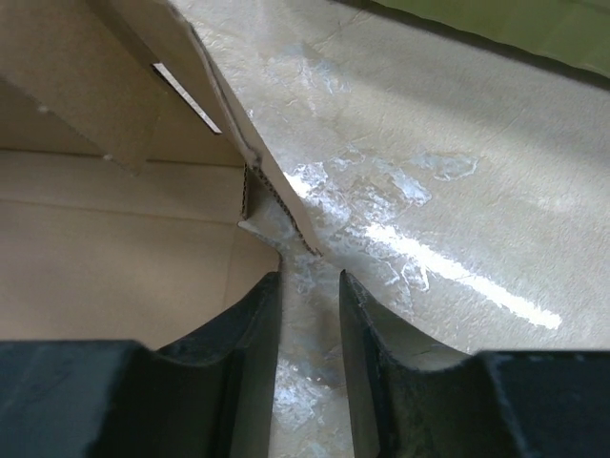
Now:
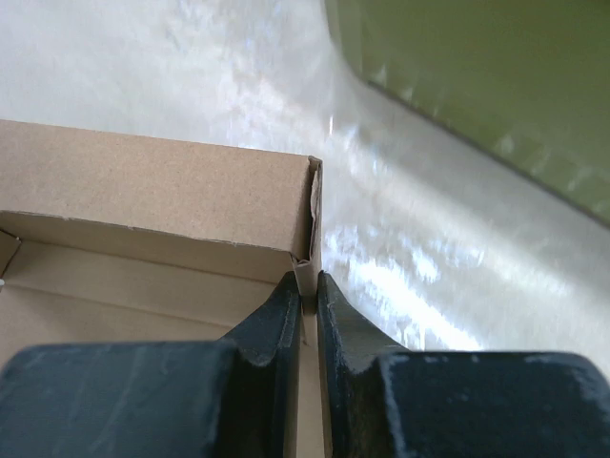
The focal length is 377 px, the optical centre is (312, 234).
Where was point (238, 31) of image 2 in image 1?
out of view
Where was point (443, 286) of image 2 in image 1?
[437, 207]
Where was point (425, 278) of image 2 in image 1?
[413, 199]
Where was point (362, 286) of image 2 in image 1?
[342, 227]
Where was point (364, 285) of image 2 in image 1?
[344, 225]
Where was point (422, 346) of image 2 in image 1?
[427, 284]
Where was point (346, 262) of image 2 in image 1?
[318, 202]
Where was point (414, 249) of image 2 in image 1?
[394, 171]
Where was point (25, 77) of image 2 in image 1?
out of view
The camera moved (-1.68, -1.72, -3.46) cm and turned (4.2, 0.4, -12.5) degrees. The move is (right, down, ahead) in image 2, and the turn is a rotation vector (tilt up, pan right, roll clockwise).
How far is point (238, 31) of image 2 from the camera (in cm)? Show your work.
Same point in image 1: out of view, so can't triangulate
Depth ≈ 26.1 cm
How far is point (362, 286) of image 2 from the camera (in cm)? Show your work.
Same point in image 1: (342, 227)
Lens distortion: small
Corrected for the turn = (342, 227) rotated by (-4.2, -0.4, 12.5) degrees = (337, 261)
Disparity in x = 337 - 362 = -25 px
Pixels from centre = 337 - 312 = 25 px
Depth = (focal length × move right - pixels from centre × move ahead) / disparity = (377 × (-1.68) - 25 × (-3.46)) / (-25) = (-633.36 - (-86.5)) / (-25) = -546.86 / (-25) = 21.9 cm
